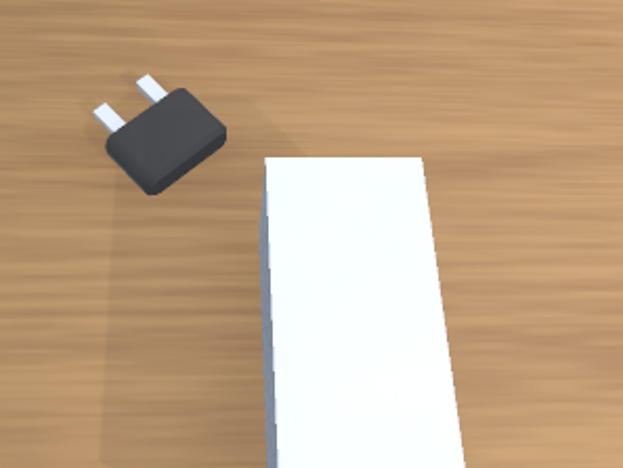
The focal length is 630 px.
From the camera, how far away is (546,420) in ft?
0.760

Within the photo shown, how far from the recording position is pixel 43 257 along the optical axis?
23.6 centimetres

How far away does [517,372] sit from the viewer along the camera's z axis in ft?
0.782

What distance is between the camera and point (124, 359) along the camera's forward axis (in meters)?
0.222

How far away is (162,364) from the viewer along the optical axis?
0.223 m

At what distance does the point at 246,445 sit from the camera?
8.45 inches

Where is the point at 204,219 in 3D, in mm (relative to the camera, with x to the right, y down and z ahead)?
(-43, -6, 251)

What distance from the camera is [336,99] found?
0.283 meters

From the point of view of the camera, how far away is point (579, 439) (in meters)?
0.230
